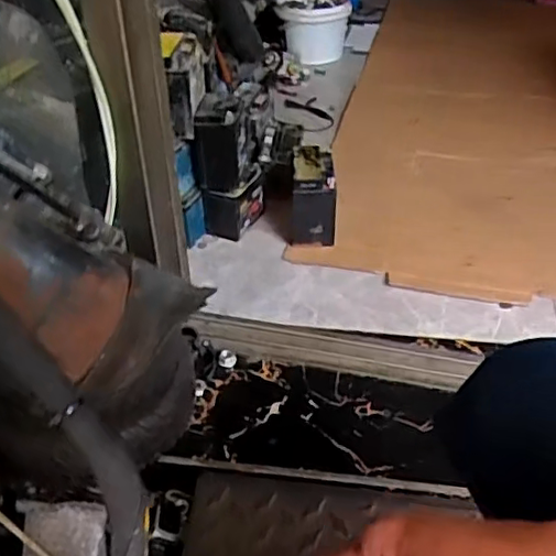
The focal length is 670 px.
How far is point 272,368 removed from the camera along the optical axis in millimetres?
960

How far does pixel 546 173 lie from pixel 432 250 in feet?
1.372

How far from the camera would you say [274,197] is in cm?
131.5

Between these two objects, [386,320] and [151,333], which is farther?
[386,320]

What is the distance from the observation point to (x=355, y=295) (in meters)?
1.074

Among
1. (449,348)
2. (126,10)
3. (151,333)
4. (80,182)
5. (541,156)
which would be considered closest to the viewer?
(151,333)

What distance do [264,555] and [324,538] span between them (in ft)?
0.231

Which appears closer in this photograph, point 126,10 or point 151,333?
point 151,333

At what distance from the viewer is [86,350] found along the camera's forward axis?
0.407 m

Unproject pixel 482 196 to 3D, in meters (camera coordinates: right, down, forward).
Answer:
(0.406, -0.161, 1.341)

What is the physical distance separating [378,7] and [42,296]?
2.149m

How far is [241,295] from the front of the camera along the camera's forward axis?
1088 millimetres

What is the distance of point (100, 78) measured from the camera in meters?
0.784

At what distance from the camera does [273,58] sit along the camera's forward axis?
188.0 cm

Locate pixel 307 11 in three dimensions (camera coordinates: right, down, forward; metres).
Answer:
(0.081, -0.726, 1.859)

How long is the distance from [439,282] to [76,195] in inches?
24.61

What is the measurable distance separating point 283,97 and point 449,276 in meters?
0.754

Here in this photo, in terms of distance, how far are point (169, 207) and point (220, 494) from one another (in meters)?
0.379

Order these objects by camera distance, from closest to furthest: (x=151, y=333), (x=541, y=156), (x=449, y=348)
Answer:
(x=151, y=333) → (x=449, y=348) → (x=541, y=156)

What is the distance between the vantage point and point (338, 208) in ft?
3.912

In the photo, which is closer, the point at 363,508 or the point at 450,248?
the point at 363,508

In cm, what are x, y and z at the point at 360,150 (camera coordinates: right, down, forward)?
(17.3, -26.7, 142.0)

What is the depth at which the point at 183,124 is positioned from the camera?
3.545 feet
